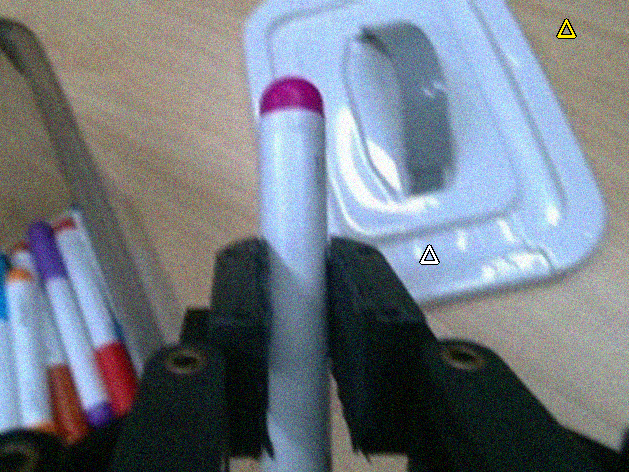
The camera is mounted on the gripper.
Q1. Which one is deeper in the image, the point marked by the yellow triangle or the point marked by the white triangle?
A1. the point marked by the yellow triangle

